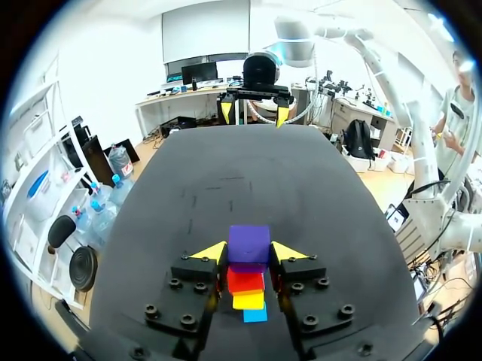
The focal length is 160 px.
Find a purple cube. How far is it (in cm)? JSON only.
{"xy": [248, 244], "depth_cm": 10.5}
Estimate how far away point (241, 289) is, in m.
0.127
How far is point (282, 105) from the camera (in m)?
0.268
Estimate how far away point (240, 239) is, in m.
0.107
